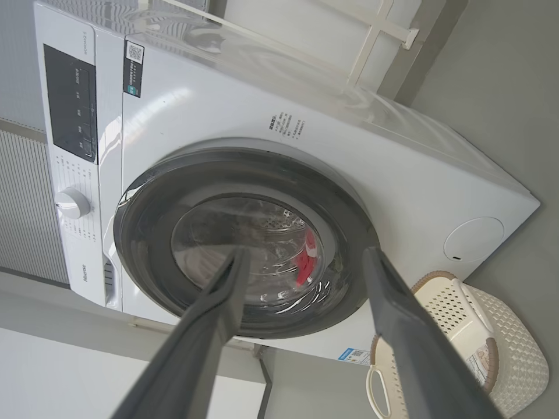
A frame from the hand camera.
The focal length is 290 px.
Q1. Tell me the distance from the viewpoint to pixel (81, 63).
A1. 36.5 cm.

Q2. Between pixel (177, 203) and pixel (364, 81), which is further from where the shot was taken?
A2. Pixel (364, 81).

Q3. How far into the scene is pixel (180, 217), counting from the camera?
A3. 46.5 cm.

Q4. Distance of pixel (398, 57) from camera < 40 cm?
A4. No.

Q5. Which is nearest the camera out of pixel (261, 299) and pixel (50, 234)?
A5. Pixel (261, 299).

Q6. Tell me the distance between pixel (180, 217) and pixel (50, 234).
A6. 145.0 cm.

